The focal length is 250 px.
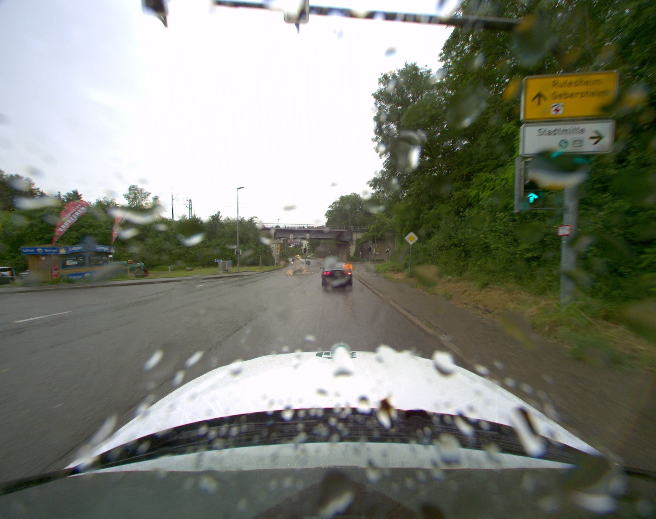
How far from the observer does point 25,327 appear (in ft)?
19.2

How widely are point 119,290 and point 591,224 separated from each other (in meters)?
19.4

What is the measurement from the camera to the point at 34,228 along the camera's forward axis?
35707 millimetres

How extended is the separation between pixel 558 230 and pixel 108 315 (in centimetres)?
1170

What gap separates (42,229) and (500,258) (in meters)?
56.2

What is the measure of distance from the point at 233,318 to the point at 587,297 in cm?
803

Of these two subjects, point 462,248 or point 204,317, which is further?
point 462,248

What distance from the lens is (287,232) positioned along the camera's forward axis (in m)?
61.9

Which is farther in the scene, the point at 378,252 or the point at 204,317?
the point at 378,252

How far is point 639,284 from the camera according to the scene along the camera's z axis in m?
4.02

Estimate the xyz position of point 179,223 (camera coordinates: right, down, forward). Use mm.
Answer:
(-26922, -5888, 43033)

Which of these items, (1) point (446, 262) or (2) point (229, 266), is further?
(2) point (229, 266)

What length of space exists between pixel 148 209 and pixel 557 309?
86.1 metres

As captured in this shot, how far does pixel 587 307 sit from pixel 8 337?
1163 centimetres

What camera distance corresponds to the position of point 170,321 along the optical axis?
624 cm

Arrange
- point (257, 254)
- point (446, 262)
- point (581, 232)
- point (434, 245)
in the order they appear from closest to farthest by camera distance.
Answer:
point (581, 232) < point (446, 262) < point (434, 245) < point (257, 254)

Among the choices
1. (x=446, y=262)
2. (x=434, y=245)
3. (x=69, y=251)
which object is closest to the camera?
(x=446, y=262)

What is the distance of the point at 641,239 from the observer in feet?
15.5

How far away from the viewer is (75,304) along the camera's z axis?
9226 mm

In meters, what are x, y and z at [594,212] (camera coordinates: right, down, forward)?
(6.19, -1.07, 5.79)

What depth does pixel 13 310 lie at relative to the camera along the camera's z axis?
795 cm

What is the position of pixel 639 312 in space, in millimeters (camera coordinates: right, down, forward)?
(5252, 911, 4202)

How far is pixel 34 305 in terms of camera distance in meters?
8.96
